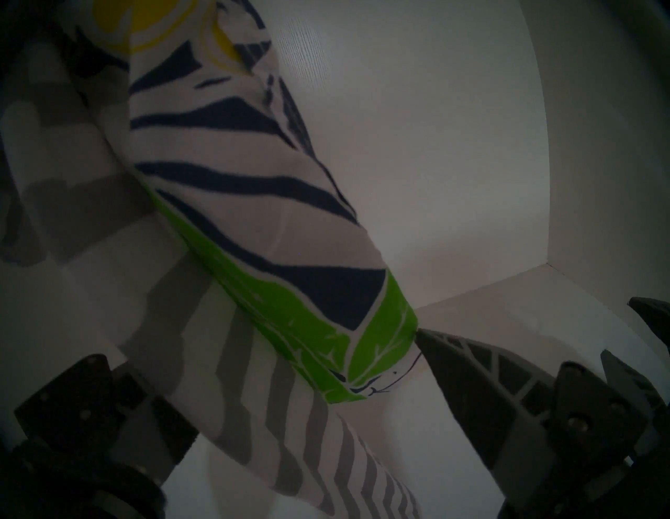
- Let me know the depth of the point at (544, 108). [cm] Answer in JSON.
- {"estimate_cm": 41.2}
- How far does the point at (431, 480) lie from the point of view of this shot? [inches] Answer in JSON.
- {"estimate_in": 11.5}
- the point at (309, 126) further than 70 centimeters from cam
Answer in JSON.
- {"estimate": false}
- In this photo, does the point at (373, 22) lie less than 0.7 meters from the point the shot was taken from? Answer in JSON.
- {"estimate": true}
